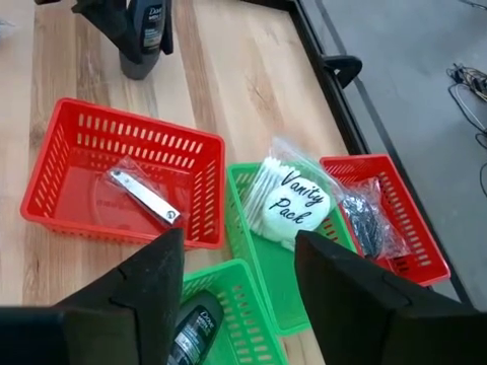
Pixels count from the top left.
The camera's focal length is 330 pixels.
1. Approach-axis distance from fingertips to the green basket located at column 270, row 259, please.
7.8 in
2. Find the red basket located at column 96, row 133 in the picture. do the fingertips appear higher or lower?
Lower
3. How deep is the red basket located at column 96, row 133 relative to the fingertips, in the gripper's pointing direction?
8.2 in
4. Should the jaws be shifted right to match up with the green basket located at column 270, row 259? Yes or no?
Yes
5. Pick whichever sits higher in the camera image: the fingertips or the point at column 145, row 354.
The fingertips
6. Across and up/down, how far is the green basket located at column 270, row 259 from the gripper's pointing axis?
2.1 in to the right; 5.4 in down
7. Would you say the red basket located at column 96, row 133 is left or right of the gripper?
Left
